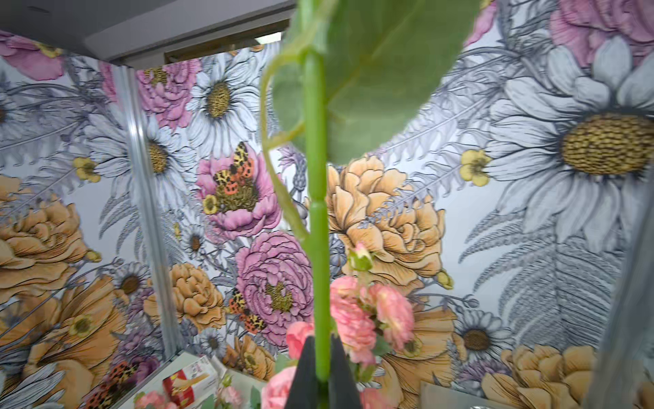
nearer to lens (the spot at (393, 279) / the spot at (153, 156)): spot at (393, 279)
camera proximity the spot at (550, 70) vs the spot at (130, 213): spot at (550, 70)
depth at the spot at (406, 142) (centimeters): 49.0
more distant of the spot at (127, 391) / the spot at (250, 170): spot at (127, 391)
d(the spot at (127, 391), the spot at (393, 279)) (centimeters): 92.9
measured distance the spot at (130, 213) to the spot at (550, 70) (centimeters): 108.3
